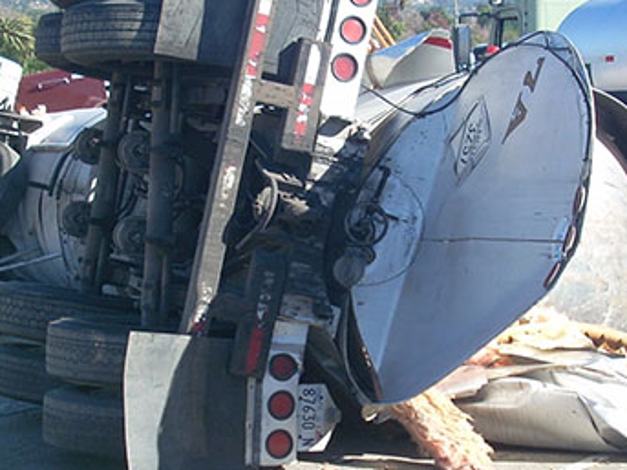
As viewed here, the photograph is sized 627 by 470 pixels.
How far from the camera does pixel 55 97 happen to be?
1990 cm

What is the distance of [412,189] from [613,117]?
5.62 ft

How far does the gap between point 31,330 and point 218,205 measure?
4.84 feet

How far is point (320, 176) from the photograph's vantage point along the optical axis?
6.22 meters

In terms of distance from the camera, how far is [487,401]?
21.4 ft

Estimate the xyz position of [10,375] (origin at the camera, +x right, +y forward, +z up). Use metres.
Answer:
(-1.67, 6.67, -0.78)

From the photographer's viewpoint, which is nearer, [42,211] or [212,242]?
[212,242]

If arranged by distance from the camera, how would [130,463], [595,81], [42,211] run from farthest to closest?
[595,81], [42,211], [130,463]

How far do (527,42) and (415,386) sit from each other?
1.79 meters

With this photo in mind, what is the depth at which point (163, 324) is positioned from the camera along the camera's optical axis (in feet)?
20.1

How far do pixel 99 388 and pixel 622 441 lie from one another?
270 cm

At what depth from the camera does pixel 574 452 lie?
21.3 ft

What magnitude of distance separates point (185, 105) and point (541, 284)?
208 centimetres

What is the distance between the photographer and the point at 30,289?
6875mm

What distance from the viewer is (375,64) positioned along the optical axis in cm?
1057

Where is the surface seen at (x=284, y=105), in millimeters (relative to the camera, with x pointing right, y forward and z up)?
(-145, 5958, 639)

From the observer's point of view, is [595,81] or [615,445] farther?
[595,81]

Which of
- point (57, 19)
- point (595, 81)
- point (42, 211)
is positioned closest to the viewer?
point (57, 19)

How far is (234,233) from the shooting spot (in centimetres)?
624

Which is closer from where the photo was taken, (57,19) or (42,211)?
(57,19)

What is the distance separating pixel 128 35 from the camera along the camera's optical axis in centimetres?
582

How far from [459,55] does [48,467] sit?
4966 millimetres

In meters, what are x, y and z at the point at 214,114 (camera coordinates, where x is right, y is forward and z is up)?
(-0.52, 6.33, 0.63)
